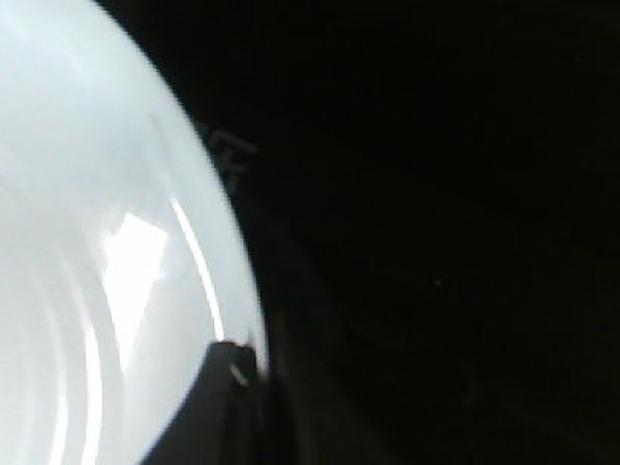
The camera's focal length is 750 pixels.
Which is farther from the spot the photo was taken from, the spot at pixel [299, 250] or the spot at pixel [156, 357]?
Answer:
The spot at pixel [299, 250]
Need depth of the spot at pixel [314, 393] from the camera. Use millimetres.
Answer:
95 millimetres
Find the distance between the spot at pixel [332, 429] and the camera. Use millimetres.
Answer:
87 millimetres
